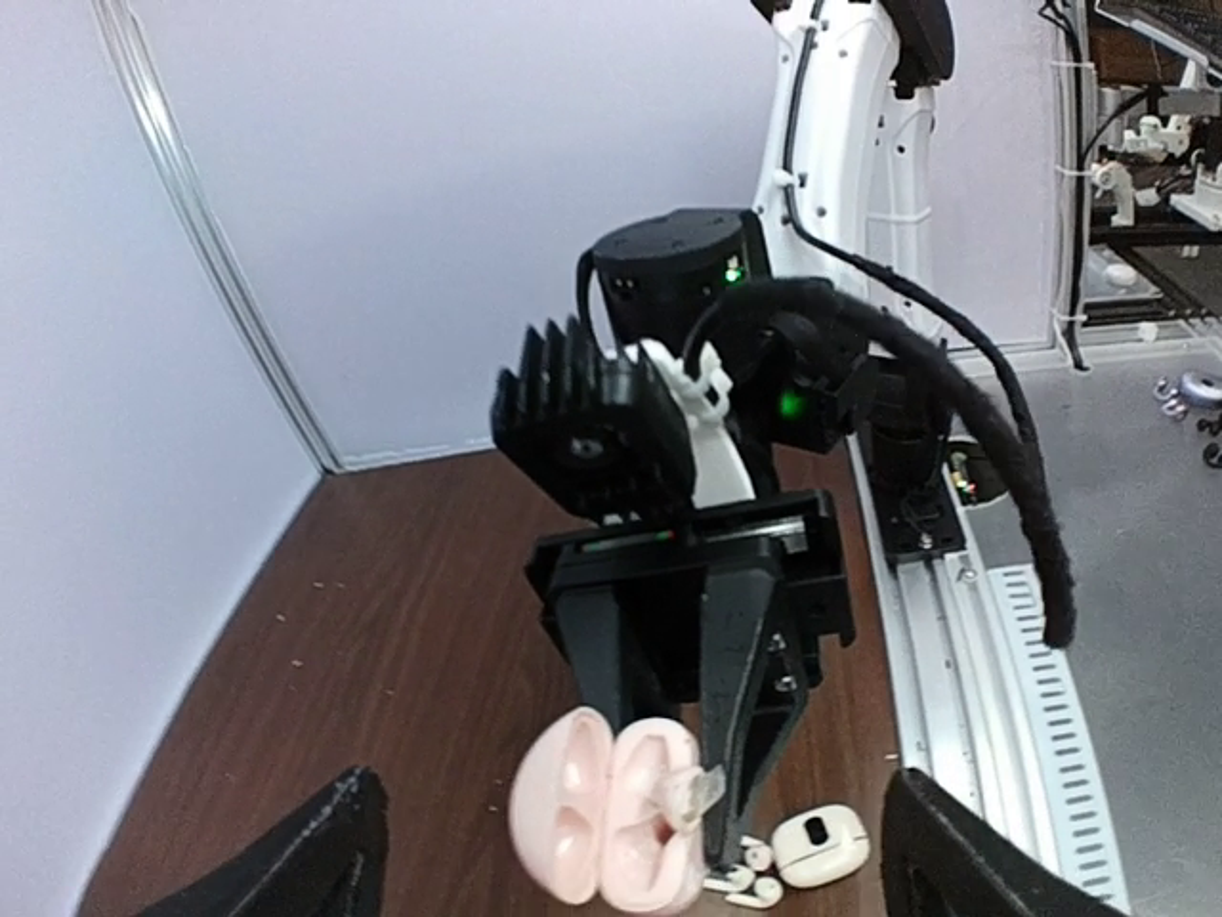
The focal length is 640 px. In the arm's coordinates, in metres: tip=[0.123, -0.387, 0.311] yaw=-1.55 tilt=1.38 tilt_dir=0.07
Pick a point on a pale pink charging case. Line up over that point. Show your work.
Pale pink charging case: pixel (592, 831)
Where the gripper would land: (691, 892)
Error right in the picture ≈ -0.022 m
Error up in the picture ≈ 0.015 m
Picture right, in the arm's axes = (cos(yaw), sin(yaw)) = (cos(-1.55), sin(-1.55)) = (0.021, -1.000)
Picture up, in the arm's axes = (-sin(yaw), cos(yaw)) = (1.000, 0.021)
Move = error right * picture right + error up * picture up = -0.022 * (0.021, -1.000) + 0.015 * (1.000, 0.021) = (0.015, 0.022) m
Goal = tip + move = (0.123, -0.387) + (0.015, 0.022) = (0.138, -0.365) m
Length of the move = sqrt(0.015^2 + 0.022^2) = 0.027 m
Lined up already (within 0.02 m)? 0.027 >= 0.02, so no
